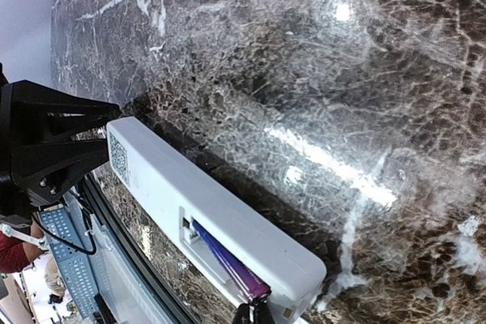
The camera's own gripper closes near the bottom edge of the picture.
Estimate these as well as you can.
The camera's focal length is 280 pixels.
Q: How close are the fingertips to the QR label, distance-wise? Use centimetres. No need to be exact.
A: 12 cm.
